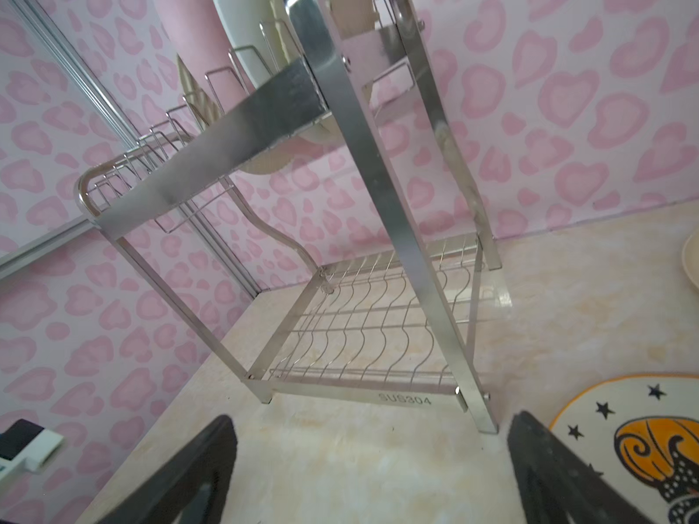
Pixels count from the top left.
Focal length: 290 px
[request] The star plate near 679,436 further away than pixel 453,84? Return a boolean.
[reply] false
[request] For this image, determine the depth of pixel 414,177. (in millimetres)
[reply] 575 mm
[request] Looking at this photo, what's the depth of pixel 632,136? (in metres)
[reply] 0.400 m
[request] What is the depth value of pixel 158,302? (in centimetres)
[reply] 80.0 cm
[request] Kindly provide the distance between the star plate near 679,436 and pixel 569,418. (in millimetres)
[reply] 75 mm
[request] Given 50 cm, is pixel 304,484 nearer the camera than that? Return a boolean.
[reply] true
